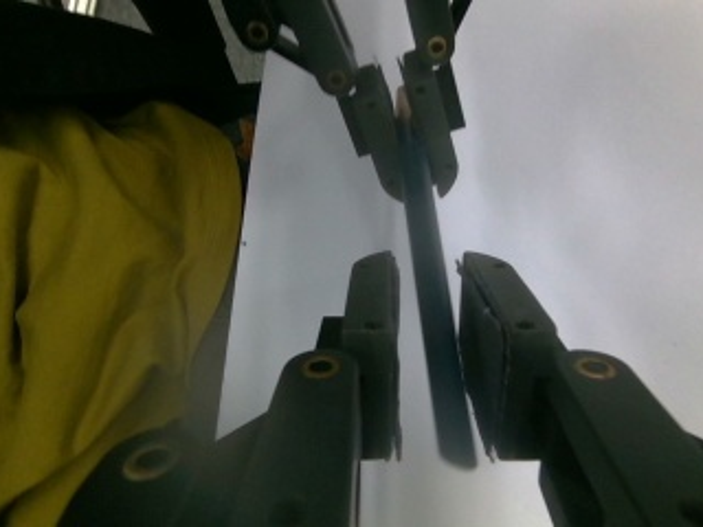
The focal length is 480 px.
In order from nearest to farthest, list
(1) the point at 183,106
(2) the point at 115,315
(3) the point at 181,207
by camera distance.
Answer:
(2) the point at 115,315
(3) the point at 181,207
(1) the point at 183,106

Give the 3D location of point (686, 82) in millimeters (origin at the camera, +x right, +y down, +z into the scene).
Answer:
(145, -79, 195)

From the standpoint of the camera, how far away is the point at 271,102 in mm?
245

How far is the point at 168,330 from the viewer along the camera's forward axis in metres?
0.29

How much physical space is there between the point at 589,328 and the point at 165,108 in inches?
12.82

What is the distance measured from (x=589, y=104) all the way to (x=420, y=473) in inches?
6.80

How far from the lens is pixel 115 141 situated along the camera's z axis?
336mm

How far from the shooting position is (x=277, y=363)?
0.21 meters

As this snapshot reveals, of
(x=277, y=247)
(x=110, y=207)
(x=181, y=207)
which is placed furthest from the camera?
(x=181, y=207)

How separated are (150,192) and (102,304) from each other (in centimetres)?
8.6

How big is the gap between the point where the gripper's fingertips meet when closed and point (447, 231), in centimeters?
9.9

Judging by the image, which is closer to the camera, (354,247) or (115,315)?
(354,247)

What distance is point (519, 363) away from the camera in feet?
0.25

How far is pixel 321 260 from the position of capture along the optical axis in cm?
21.7

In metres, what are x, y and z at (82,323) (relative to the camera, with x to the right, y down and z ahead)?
(-0.148, 0.033, 0.274)

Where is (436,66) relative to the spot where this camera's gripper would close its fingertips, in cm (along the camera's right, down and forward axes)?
(0.6, -6.1, 1.9)

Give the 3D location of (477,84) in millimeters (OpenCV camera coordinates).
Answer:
(60, -84, 220)

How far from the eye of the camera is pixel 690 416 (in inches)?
6.48

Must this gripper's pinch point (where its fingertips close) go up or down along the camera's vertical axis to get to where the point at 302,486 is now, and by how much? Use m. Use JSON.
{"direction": "down", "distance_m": 0.018}

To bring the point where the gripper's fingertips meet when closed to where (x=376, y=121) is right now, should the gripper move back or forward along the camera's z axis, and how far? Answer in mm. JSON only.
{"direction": "forward", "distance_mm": 23}

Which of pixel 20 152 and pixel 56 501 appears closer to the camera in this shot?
pixel 56 501

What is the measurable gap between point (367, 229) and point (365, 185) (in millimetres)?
22

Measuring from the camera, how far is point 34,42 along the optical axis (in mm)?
290

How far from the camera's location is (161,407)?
10.78 inches

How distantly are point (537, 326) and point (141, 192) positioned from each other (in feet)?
1.00

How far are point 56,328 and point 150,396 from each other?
6.2 centimetres

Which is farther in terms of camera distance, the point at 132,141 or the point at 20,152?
the point at 132,141
